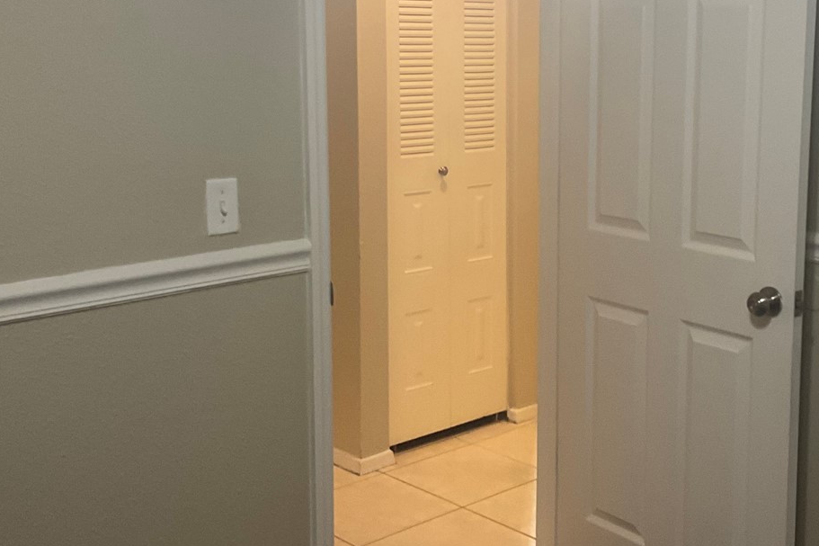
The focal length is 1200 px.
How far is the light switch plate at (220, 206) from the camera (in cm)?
245.3
